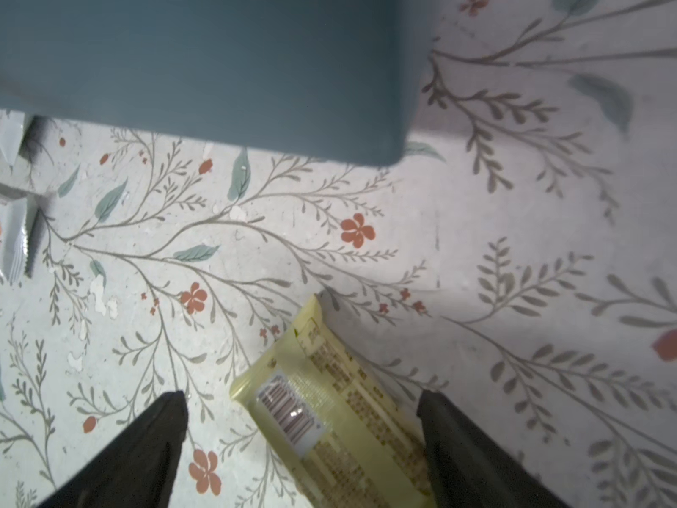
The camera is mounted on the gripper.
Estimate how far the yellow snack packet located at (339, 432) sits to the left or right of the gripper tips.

right 1.3 centimetres

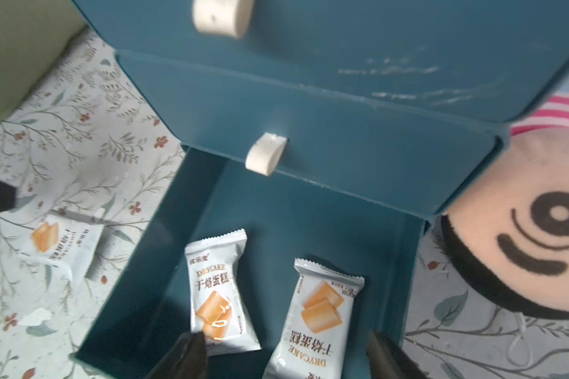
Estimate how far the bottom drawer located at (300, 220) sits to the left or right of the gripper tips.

right 1.2 centimetres

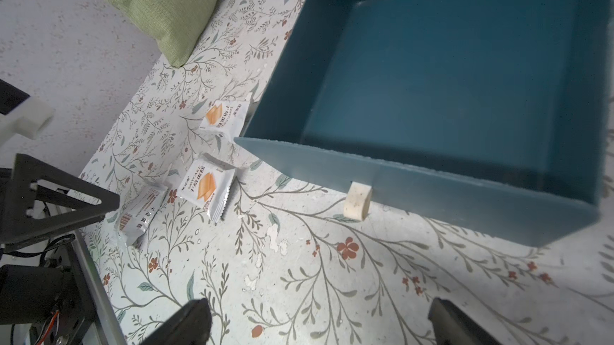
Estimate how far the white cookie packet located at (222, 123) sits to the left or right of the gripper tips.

left 12.1 centimetres

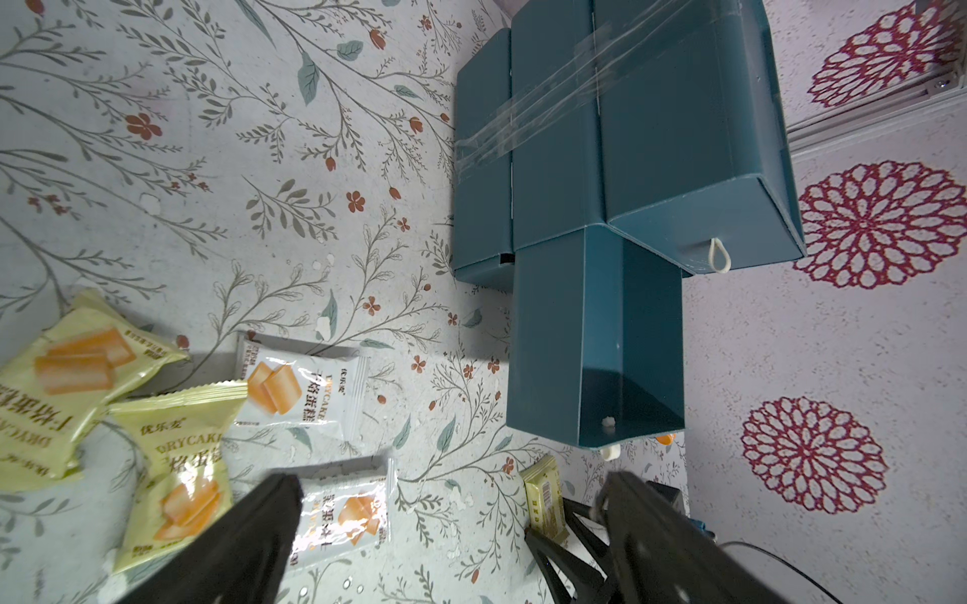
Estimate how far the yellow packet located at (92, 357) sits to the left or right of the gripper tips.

left 16.7 centimetres

